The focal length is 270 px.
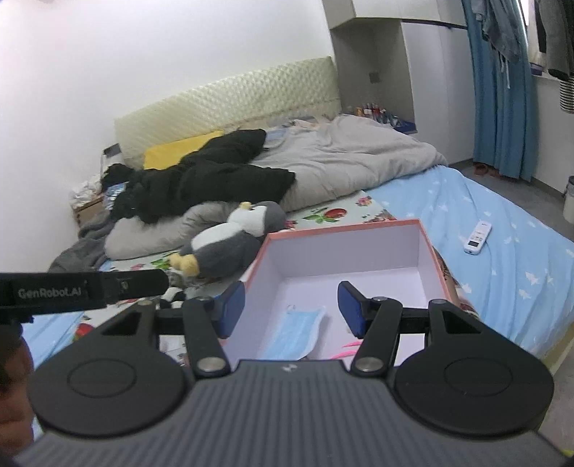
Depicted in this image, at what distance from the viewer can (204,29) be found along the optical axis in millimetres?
1567

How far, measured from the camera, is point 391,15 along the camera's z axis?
1258 millimetres

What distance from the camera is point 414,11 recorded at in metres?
1.241

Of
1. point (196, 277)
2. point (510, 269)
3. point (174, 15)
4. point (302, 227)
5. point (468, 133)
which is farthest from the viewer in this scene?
point (468, 133)

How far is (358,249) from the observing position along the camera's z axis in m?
0.522

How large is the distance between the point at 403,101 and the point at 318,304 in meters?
1.874

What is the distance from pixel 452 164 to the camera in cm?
196.0

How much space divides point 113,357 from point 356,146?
1115mm

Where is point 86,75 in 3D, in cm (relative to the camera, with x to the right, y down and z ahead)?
(-169.3, -129.1, 147.9)

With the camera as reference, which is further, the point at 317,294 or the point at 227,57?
the point at 227,57

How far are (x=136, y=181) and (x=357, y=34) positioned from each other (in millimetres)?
1952

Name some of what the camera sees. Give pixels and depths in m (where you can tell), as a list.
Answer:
- white remote (477, 238): 0.513 m
- grey duvet (352, 165): 0.900 m
- pink feathery toy (353, 344)
- blue face mask (300, 332): 0.455 m
- orange-rimmed box (345, 230): 0.507 m

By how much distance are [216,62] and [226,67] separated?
9.5cm

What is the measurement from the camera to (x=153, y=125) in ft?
5.850

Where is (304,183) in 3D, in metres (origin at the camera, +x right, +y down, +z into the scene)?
(0.055, -0.156, 0.825)

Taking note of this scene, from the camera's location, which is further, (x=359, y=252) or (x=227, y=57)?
(x=227, y=57)

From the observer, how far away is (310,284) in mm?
561

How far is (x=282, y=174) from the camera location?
0.779 metres
